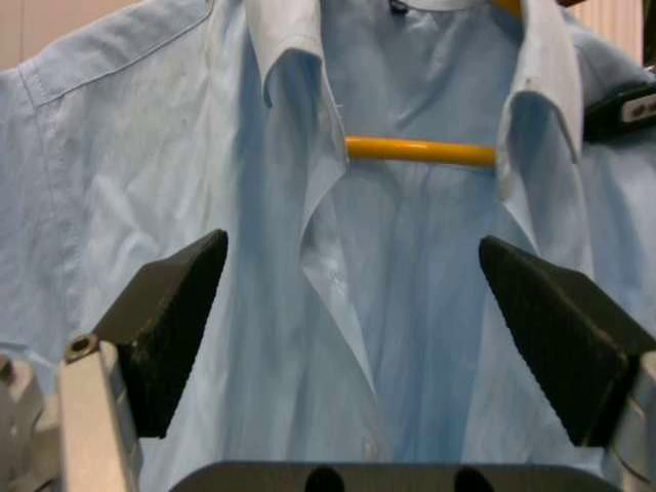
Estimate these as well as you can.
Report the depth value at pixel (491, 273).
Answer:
11.9 cm or so.
